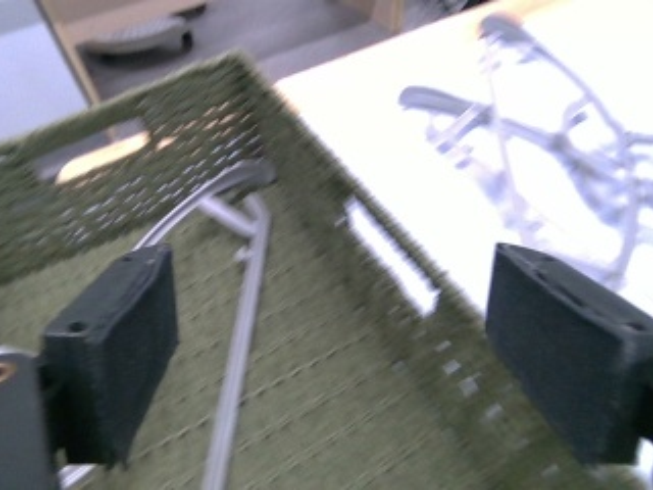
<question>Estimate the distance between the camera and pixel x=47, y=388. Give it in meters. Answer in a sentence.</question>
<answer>Its depth is about 0.063 meters.</answer>
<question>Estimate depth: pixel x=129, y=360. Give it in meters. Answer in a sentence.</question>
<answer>That's 0.074 meters.</answer>
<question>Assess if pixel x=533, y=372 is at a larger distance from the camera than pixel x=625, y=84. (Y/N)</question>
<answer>N</answer>
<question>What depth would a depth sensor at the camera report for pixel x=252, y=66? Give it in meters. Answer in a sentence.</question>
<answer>It's about 0.305 meters away.</answer>
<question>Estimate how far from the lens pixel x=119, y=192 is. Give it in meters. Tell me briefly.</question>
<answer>Approximately 0.336 meters.</answer>
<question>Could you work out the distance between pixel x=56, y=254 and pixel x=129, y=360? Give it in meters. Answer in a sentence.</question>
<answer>It's about 0.320 meters.</answer>
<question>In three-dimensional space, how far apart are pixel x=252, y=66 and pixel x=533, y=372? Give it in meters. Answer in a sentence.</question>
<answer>It comes to 0.279 meters.</answer>
